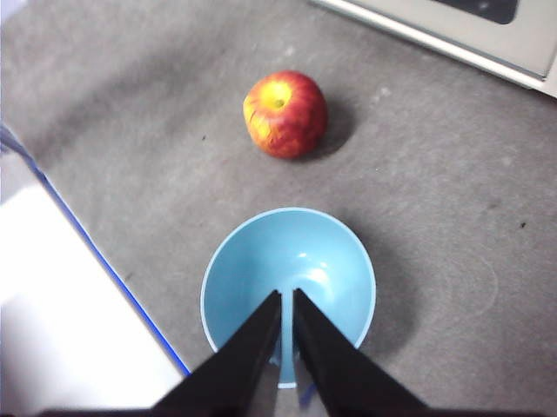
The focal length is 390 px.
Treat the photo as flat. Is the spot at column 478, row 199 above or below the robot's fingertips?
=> above
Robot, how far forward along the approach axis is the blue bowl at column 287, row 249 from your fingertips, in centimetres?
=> about 17.7 centimetres
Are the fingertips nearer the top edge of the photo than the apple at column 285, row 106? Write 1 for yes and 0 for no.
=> 0
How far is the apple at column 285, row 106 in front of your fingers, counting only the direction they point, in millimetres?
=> about 227 millimetres
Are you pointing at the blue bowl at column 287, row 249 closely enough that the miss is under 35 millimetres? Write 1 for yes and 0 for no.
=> 0
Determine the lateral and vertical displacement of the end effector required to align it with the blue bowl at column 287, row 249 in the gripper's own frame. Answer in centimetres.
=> 0.1 centimetres to the right and 7.4 centimetres down
